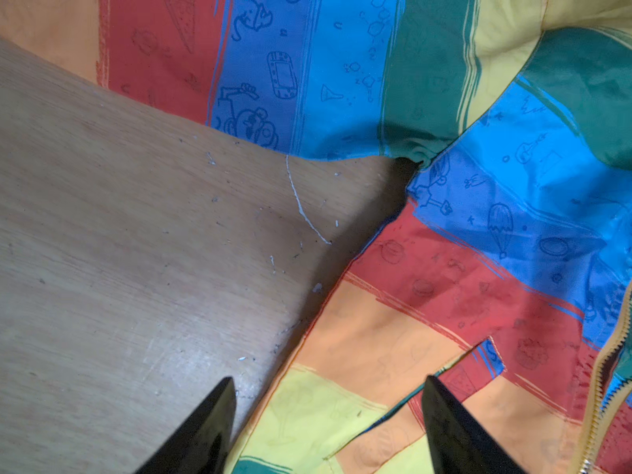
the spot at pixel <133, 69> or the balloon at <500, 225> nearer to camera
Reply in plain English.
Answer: The spot at pixel <133, 69>, by the look of it.
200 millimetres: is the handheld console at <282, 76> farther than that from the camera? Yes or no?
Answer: no
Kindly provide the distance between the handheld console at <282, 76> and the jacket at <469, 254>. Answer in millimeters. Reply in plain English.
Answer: Roughly 166 millimetres in a straight line.
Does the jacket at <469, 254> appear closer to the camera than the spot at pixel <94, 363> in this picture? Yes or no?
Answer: no
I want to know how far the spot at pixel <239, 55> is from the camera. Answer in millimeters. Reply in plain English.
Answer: I'd say 162 millimetres.
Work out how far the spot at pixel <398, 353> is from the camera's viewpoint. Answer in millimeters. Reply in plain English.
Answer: Close to 174 millimetres.
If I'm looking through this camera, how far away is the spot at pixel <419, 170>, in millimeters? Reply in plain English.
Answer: It's roughly 169 millimetres from the lens.
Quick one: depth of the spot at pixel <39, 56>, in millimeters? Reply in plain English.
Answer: That's 150 millimetres.
